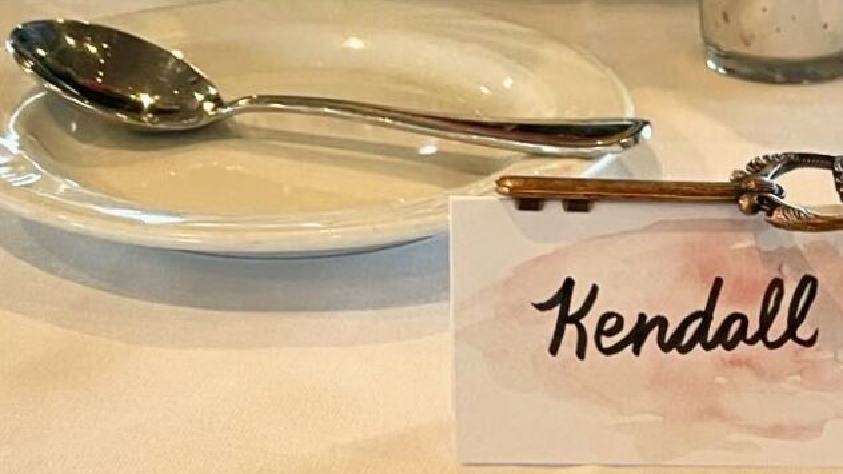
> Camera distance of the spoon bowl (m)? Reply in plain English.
Relative to the camera, the spoon bowl sits at a depth of 0.622 metres.
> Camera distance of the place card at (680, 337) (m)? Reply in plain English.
Relative to the camera, the place card at (680, 337) sits at a depth of 0.478 metres.
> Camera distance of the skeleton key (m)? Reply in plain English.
Relative to the camera, the skeleton key sits at a depth of 0.467 metres.
